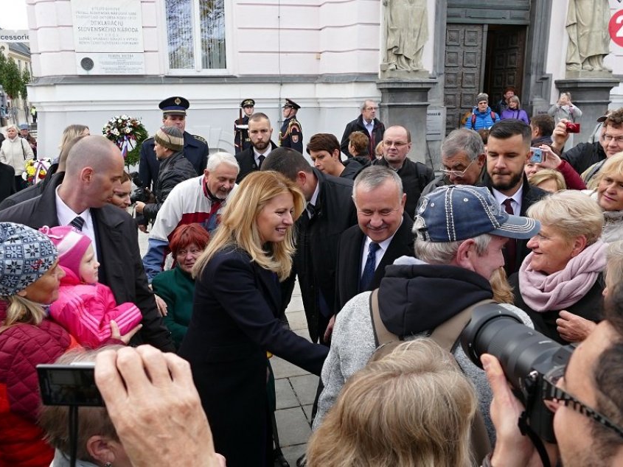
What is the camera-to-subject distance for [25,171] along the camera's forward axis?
8.55 metres

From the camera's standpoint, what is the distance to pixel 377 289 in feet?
6.17

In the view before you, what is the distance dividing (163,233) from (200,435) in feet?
10.2

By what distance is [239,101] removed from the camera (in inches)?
458

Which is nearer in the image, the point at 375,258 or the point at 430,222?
the point at 430,222

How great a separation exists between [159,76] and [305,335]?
814 centimetres

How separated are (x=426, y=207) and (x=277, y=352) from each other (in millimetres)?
890

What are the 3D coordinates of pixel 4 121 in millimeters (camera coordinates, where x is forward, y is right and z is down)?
(40421, -23335, -8478)

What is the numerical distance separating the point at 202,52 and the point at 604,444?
39.6 feet

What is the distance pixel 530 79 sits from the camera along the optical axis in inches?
501

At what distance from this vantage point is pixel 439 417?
50.4 inches

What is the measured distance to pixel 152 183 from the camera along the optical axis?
661 centimetres

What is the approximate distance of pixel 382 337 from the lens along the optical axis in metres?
1.74

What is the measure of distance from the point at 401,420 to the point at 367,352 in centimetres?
51

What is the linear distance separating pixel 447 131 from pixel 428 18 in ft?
9.10

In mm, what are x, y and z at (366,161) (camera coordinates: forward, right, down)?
(6076, 630, -818)

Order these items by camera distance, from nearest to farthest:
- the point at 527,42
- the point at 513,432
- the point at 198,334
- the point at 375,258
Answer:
the point at 513,432 < the point at 198,334 < the point at 375,258 < the point at 527,42

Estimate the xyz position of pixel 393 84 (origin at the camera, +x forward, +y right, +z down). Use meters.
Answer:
(11.11, 1.70, -3.11)

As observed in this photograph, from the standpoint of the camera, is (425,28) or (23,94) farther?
(23,94)

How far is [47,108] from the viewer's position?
10.7m

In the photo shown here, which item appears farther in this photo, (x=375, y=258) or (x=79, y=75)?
(x=79, y=75)

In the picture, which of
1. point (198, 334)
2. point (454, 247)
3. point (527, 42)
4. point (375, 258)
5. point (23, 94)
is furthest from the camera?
point (23, 94)

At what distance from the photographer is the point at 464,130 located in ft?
12.6
